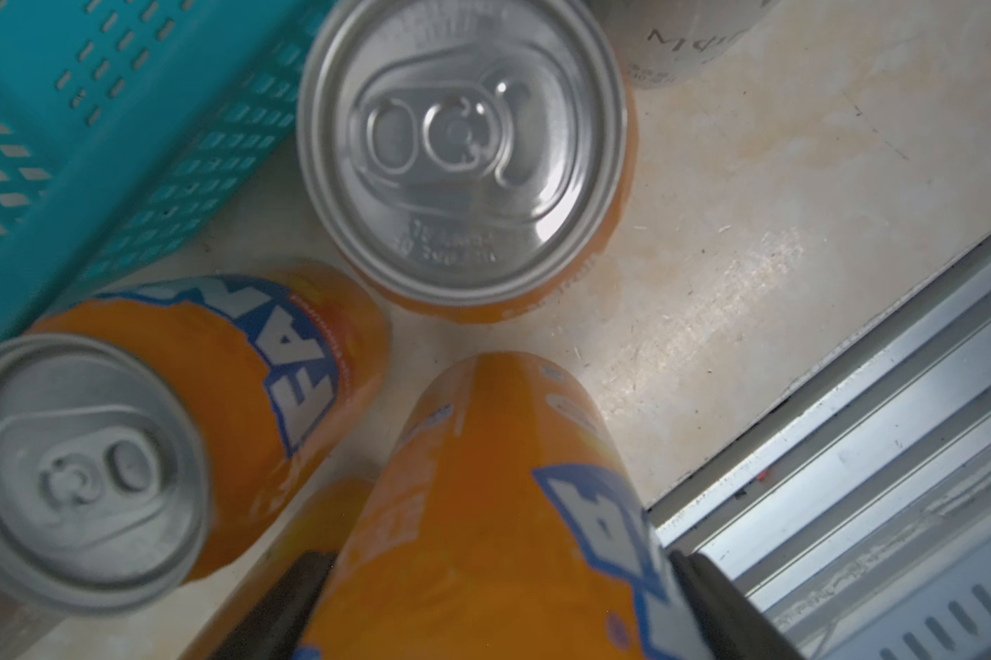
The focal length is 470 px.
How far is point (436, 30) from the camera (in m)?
0.074
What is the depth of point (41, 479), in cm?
8.7
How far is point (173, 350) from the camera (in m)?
0.091
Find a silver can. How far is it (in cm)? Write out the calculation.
Position in the image: (71, 470)
Edge pixels: (72, 335), (72, 613)
Span in the image = 613 − 335 = 278 px
Real span ≈ 5.0 cm
Depth = focal length × real span / span in the image = 470 × 5.0 / 278 = 8.5 cm
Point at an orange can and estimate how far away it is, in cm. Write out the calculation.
Position in the image: (137, 432)
Edge pixels: (106, 294), (234, 559)
Span in the image = √((234 − 106)² + (559 − 294)²) = 294 px
Real span ≈ 5.6 cm
Depth = focal length × real span / span in the image = 470 × 5.6 / 294 = 9.0 cm
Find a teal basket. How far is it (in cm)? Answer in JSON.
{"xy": [62, 16], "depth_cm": 18.5}
